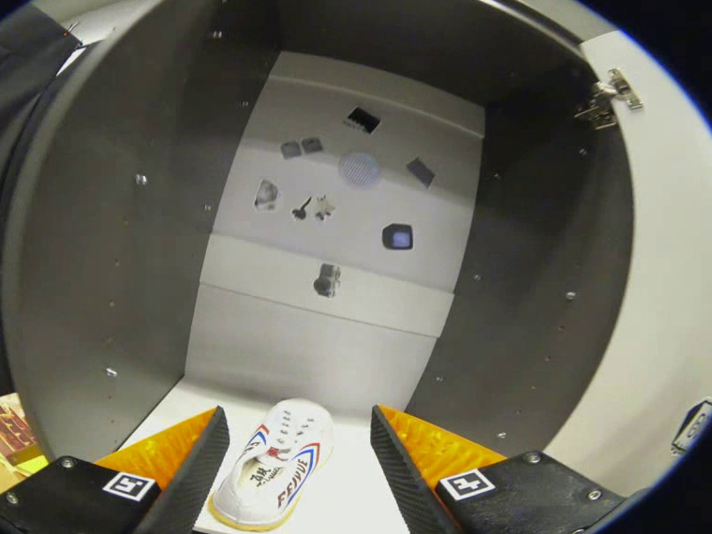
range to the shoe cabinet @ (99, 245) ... 5 in
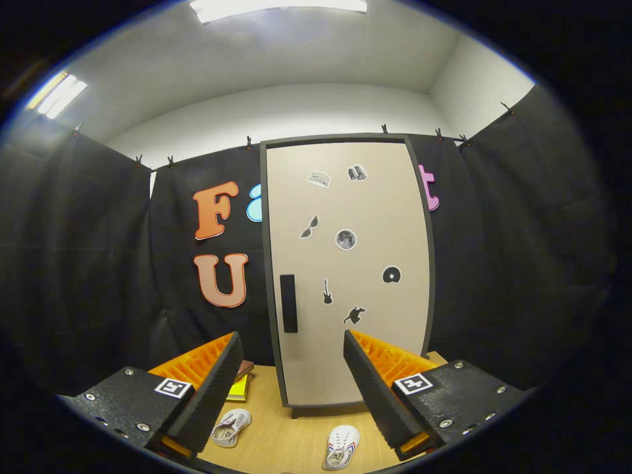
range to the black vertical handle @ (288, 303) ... 16 in
